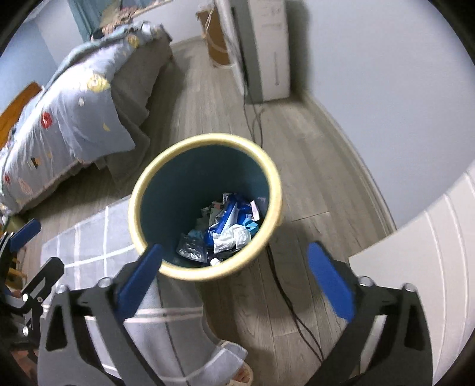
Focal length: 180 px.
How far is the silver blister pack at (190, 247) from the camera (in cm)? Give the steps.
Actual size ≈ 6.6 cm
Opposite edges: (178, 244), (206, 252)
Size in the image = √((206 - 178)² + (252 - 244)²) = 29 px
Depth = focal length · actual size / size in the image = 180 · 6.6 / 29 = 41.0 cm
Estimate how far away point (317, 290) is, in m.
0.387
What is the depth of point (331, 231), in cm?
45.7
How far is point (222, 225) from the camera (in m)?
0.418
